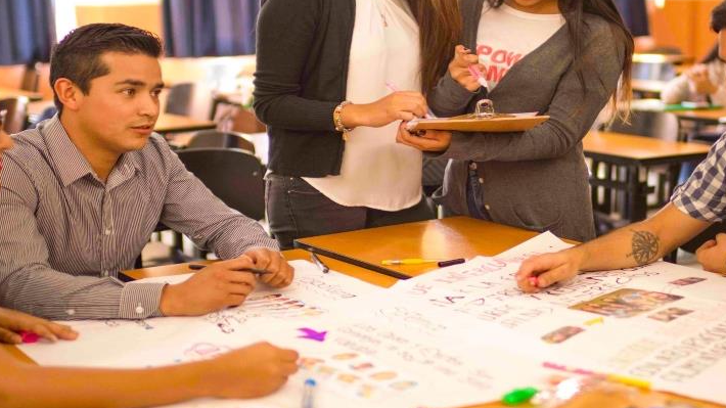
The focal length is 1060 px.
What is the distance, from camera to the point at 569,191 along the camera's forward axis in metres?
2.54

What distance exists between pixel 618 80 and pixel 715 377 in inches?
47.7

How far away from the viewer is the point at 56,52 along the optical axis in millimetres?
2090

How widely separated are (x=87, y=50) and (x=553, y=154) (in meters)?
1.06

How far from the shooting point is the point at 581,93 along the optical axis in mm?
2453

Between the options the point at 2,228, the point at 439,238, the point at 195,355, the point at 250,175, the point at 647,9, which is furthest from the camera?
the point at 647,9

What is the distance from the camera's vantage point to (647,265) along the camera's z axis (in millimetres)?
2095

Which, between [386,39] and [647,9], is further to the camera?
[647,9]

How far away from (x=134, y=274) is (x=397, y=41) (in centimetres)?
83

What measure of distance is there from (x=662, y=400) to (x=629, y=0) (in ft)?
30.6

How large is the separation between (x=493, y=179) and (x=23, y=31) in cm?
541

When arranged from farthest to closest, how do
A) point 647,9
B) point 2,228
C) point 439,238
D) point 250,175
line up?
point 647,9 → point 250,175 → point 439,238 → point 2,228

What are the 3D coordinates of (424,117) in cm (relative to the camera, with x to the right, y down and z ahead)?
(14, -19, 233)

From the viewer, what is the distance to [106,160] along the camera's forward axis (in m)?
2.13

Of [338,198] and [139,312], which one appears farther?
[338,198]

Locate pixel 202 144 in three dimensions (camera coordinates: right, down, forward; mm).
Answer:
(-605, -226, 4063)

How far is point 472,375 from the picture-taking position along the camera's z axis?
147 centimetres

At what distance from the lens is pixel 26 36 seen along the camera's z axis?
284 inches

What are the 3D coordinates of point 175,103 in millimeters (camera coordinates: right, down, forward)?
(-1049, -563, 6013)

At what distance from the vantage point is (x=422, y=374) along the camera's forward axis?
148 centimetres

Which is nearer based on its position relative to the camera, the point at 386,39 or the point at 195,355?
the point at 195,355

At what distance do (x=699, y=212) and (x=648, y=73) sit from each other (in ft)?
21.8

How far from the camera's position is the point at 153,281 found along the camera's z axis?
1.92 metres
